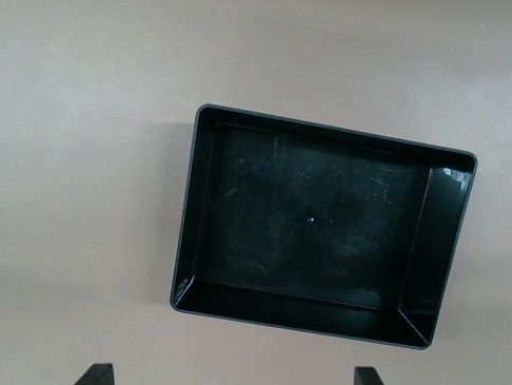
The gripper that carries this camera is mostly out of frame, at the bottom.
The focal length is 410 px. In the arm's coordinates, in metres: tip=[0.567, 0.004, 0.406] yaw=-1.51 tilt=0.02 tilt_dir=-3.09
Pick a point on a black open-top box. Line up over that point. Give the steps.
Black open-top box: at (440, 248)
Spot straight below the gripper: (254, 231)
Offset right in the picture ~ 0.232 m
Offset up in the picture ~ -0.015 m
Picture right, in the arm's axes = (cos(yaw), sin(yaw)) = (cos(-1.51), sin(-1.51)) = (0.061, -0.998)
Picture up, in the arm's axes = (-sin(yaw), cos(yaw)) = (0.998, 0.061)
Move = offset right * picture right + offset up * picture up = 0.232 * (0.061, -0.998) + (-0.015) * (0.998, 0.061) = (-0.001, -0.232) m
Target = tip + move = (0.567, 0.004) + (-0.001, -0.232) = (0.566, -0.228) m
Length of the move = sqrt((-0.001)**2 + (-0.232)**2) = 0.232 m
Lined up before the move (within 0.02 m)? 0.232 >= 0.02, so no
